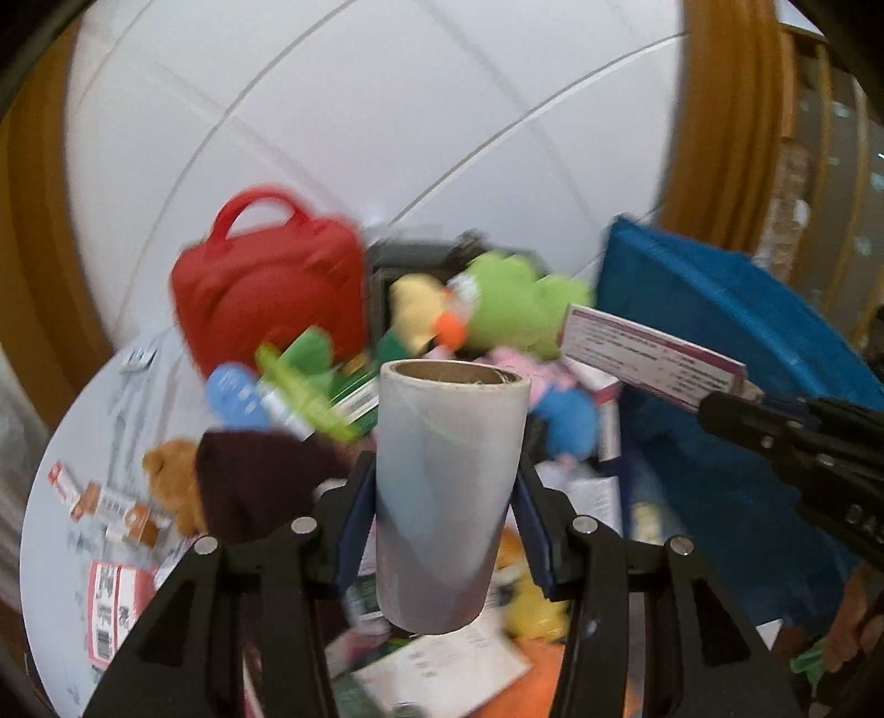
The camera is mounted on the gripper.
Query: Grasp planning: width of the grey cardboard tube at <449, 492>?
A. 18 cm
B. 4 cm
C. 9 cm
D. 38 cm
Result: B. 4 cm
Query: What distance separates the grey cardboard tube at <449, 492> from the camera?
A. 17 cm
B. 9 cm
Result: B. 9 cm
